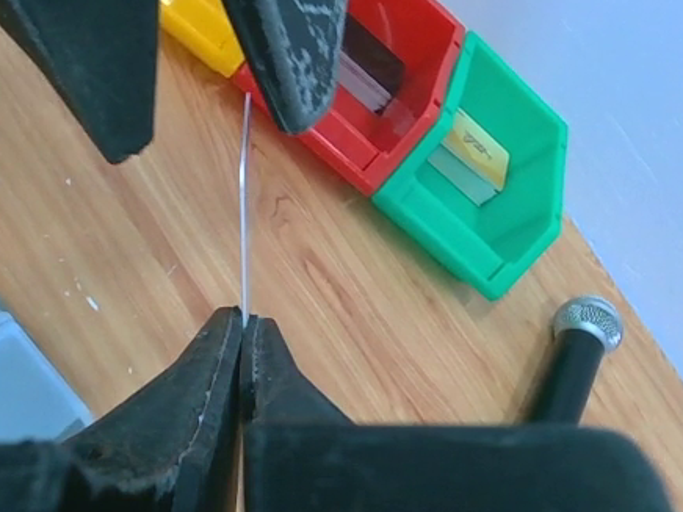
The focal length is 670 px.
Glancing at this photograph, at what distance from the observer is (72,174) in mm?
350

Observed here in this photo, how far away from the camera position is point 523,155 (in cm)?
58.4

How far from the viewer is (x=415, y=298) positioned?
486 mm

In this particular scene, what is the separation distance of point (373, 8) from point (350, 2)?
20mm

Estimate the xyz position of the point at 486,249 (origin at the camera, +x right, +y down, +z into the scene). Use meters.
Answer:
(0.100, -0.005, 0.484)

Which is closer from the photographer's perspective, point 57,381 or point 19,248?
point 57,381

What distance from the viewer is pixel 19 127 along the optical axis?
13.41 inches

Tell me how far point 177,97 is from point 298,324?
0.165 meters

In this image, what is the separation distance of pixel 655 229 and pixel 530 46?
0.677 ft

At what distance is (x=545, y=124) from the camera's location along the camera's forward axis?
574 millimetres

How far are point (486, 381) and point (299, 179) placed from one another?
196 mm

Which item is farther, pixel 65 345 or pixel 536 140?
pixel 536 140

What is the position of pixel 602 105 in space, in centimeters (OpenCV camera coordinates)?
(23.6, -13.8, 63.8)

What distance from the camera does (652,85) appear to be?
1.998 ft

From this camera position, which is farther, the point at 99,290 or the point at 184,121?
the point at 184,121

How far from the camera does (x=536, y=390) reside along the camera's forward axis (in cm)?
49.8

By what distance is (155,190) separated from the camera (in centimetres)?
38.1

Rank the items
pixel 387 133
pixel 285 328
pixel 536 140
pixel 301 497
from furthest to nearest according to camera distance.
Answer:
pixel 536 140, pixel 387 133, pixel 285 328, pixel 301 497

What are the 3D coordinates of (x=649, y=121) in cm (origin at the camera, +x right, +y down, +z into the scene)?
(27.0, -11.9, 62.1)

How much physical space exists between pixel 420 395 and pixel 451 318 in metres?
0.078

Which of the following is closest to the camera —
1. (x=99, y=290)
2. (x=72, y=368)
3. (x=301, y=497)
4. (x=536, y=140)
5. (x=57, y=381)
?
(x=301, y=497)

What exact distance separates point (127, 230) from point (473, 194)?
0.318 m

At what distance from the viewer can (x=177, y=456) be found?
73mm
